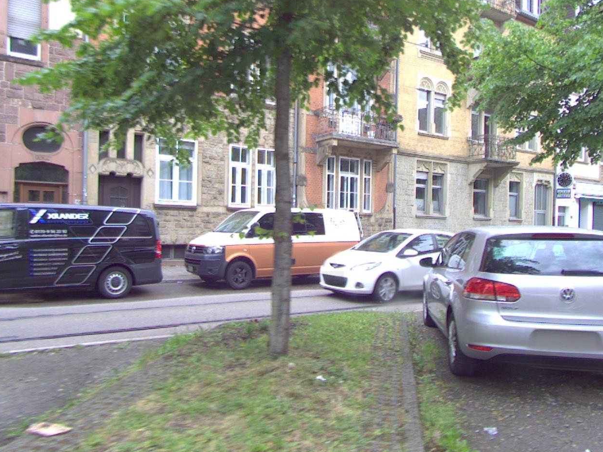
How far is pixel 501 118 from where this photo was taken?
906 cm

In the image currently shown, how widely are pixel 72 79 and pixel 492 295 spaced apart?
14.1 feet

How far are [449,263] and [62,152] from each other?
1161 centimetres

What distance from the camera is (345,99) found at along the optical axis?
4680 mm

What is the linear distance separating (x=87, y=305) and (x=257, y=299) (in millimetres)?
3016

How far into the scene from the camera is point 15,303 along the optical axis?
26.3 feet

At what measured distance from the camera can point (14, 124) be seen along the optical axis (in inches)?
486

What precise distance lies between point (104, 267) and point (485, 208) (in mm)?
19351

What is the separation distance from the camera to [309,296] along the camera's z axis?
9626mm

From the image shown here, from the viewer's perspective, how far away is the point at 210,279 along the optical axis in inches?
464

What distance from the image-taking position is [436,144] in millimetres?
21504

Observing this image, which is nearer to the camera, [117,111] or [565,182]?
[117,111]

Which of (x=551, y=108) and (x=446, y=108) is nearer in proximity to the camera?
(x=446, y=108)

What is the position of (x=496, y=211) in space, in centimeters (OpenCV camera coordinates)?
(957, -72, 2401)

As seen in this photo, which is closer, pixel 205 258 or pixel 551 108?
pixel 551 108

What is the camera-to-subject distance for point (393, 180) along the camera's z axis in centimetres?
2009

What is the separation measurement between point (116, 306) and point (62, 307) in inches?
67.7

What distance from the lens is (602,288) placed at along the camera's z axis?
4.18 metres

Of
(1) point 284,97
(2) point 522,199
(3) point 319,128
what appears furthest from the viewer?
(2) point 522,199

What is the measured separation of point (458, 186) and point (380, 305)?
53.1ft

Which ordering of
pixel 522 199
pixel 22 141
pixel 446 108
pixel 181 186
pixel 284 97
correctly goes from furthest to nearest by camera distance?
pixel 522 199 → pixel 181 186 → pixel 22 141 → pixel 446 108 → pixel 284 97

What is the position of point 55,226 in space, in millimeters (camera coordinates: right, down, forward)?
(-4646, 9, 8764)

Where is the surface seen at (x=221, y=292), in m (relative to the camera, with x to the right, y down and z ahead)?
(-1.67, 1.33, 9.85)
